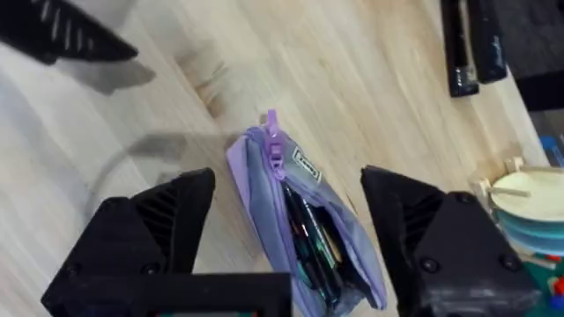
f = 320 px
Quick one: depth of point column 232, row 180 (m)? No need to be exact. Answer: Roughly 0.36 meters.
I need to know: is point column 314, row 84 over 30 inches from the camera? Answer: no
